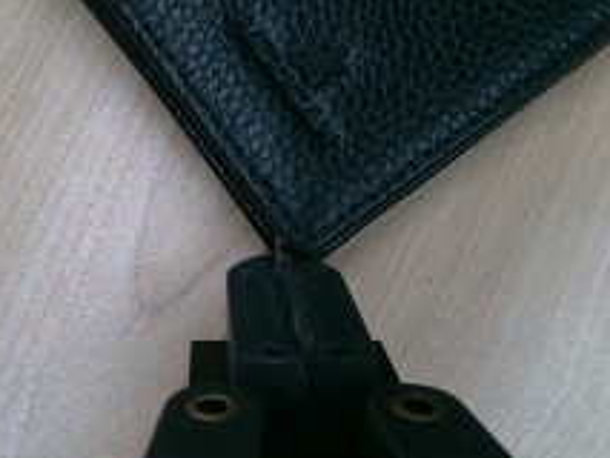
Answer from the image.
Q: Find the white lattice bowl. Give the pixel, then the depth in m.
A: no white lattice bowl in view
Q: How far does the spot at (141, 216) lie from the point of view of this shot (m)? Number only.
A: 0.113
Q: Camera-to-spot at (396, 356) range (m)? Number only.
A: 0.118
Q: Locate a black leather wallet and estimate the distance from the camera (m).
A: (410, 44), 0.119 m
